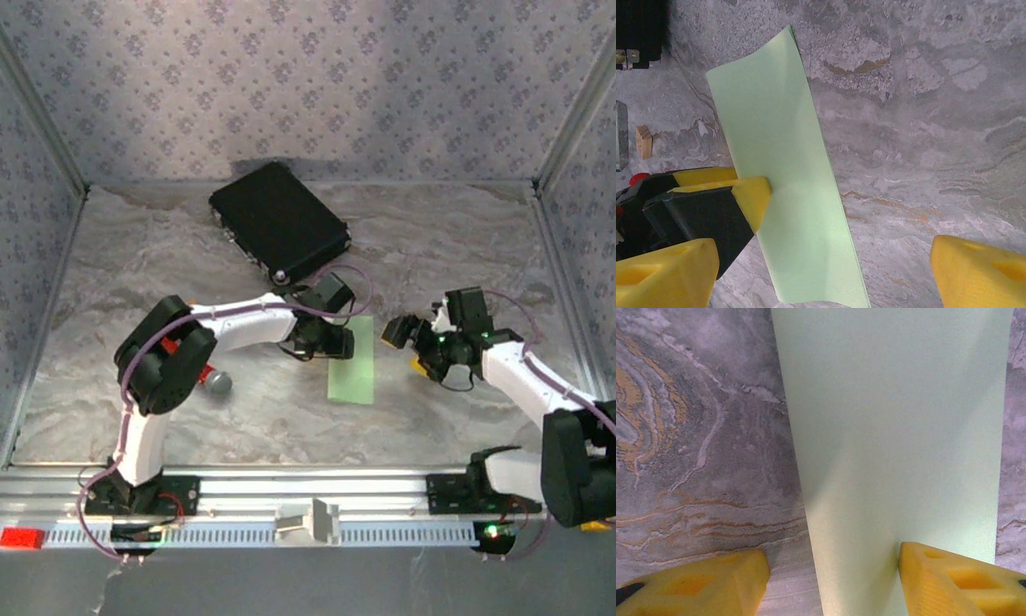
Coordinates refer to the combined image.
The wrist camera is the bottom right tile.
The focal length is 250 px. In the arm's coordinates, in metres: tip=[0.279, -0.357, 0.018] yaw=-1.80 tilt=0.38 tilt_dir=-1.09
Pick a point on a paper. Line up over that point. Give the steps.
Paper: at (891, 437)
Where the gripper would land: (825, 553)
Offset right in the picture ≈ 0.024 m
Offset up in the picture ≈ 0.044 m
Picture right, in the arm's axes = (cos(yaw), sin(yaw)) = (cos(-1.80), sin(-1.80)) = (-0.227, -0.974)
Picture up, in the arm's axes = (-sin(yaw), cos(yaw)) = (0.974, -0.227)
Move = offset right · picture right + offset up · picture up = 0.024 · (-0.227, -0.974) + 0.044 · (0.974, -0.227) = (0.037, -0.033) m
Target = tip + move = (0.279, -0.357) + (0.037, -0.033) = (0.316, -0.390) m
Length of the move = √(0.037² + (-0.033)²) = 0.050 m
Lined up to begin with (within 0.02 m)? 0.050 ≥ 0.02, so no
